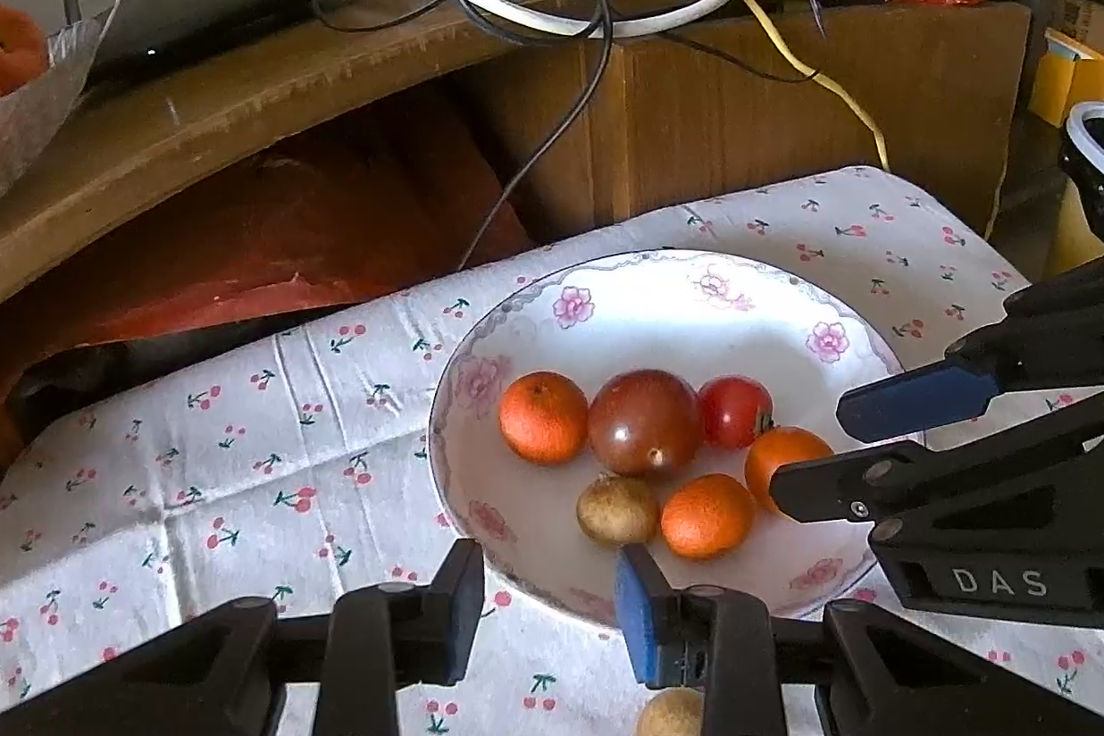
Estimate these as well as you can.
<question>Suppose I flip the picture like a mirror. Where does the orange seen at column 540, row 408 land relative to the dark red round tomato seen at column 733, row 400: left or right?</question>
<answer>Right.</answer>
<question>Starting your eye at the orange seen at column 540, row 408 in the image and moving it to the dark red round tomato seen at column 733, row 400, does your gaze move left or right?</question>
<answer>Right.</answer>
